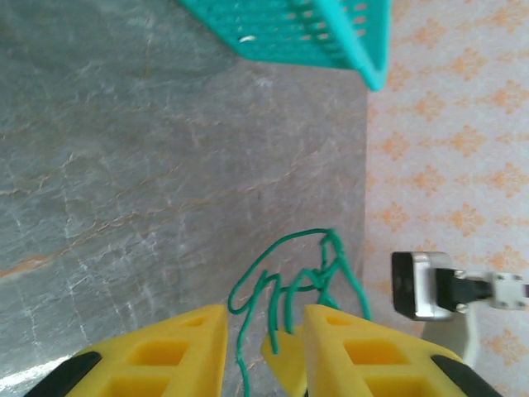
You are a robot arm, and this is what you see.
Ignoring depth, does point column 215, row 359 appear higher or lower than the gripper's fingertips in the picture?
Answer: Lower
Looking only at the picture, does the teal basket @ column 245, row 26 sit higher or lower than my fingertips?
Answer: Higher
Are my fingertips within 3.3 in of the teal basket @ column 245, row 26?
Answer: No
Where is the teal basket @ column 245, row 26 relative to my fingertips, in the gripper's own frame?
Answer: Left 0.5 in, up 3.2 in, forward 6.3 in
